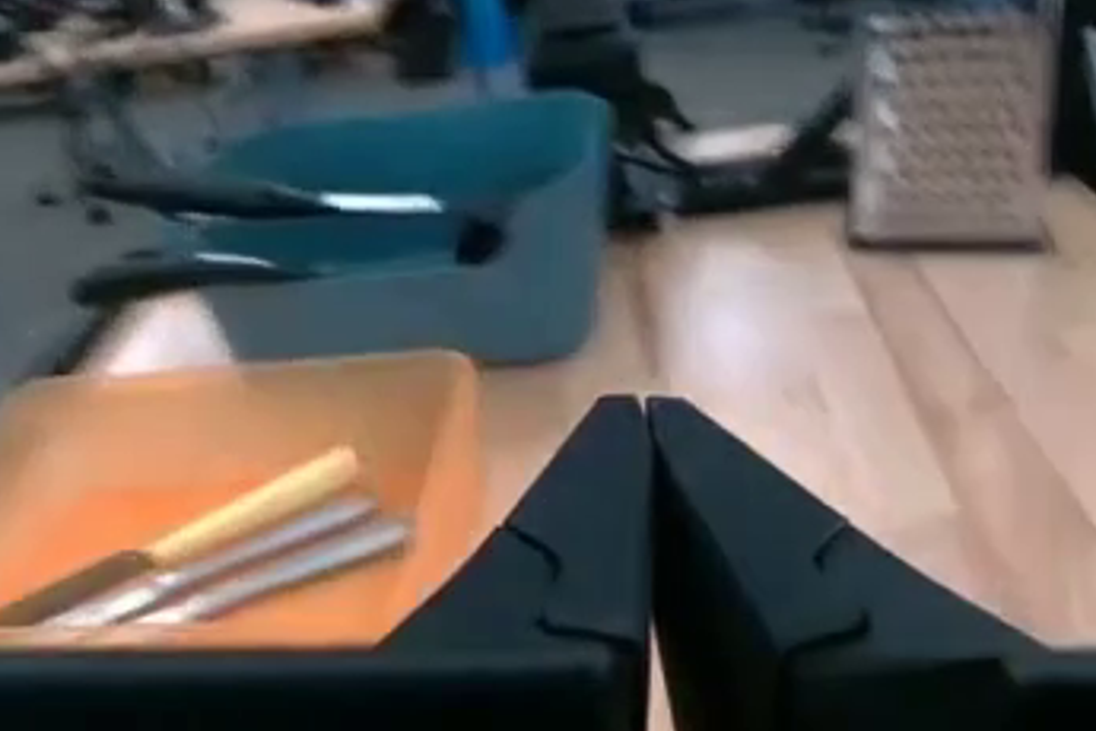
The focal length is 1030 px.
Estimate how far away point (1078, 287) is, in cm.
64.5
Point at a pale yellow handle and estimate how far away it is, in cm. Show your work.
Position in the image: (277, 500)
Opposite edges: (155, 560), (357, 459)
Size in pixels = √((357 − 155)² + (560 − 459)²) = 226 px
Actual size ≈ 11.2 cm
Depth = focal length × actual size / size in pixels = 1030 × 11.2 / 226 = 51.0 cm
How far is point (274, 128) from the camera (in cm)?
75.0
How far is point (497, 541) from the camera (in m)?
0.074
